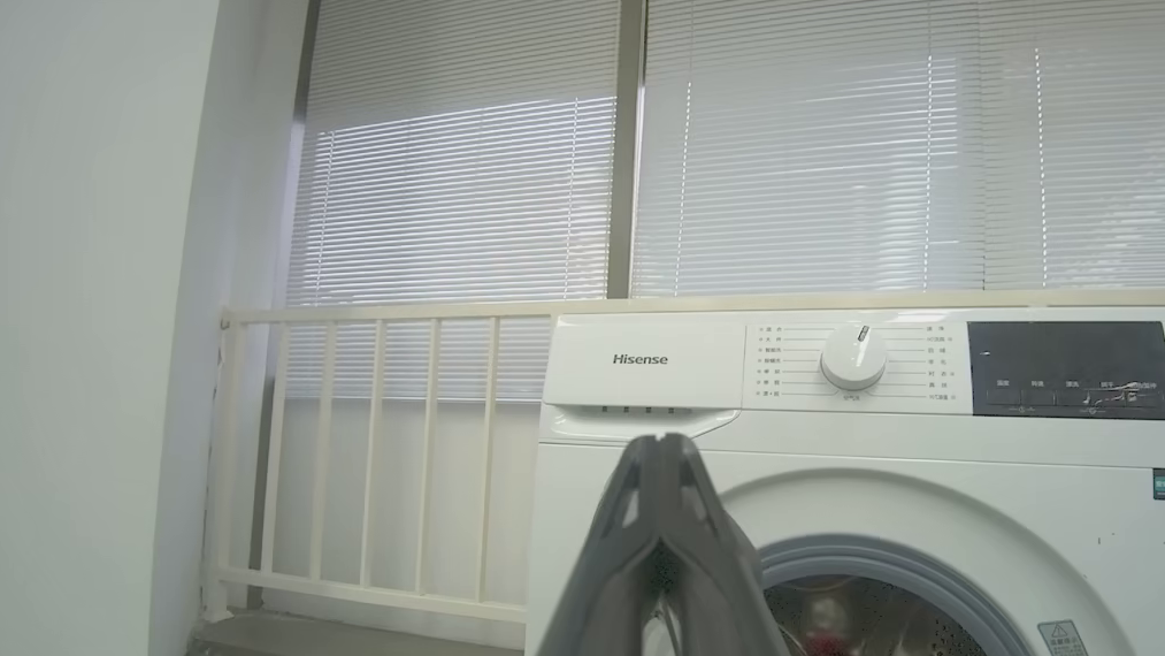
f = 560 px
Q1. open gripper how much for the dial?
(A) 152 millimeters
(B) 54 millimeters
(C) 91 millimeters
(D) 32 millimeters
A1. B

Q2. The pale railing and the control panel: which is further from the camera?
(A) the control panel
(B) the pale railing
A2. B

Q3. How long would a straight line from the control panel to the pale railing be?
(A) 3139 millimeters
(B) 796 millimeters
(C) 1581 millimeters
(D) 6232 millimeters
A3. C

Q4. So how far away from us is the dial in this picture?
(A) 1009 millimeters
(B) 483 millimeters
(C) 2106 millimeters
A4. B

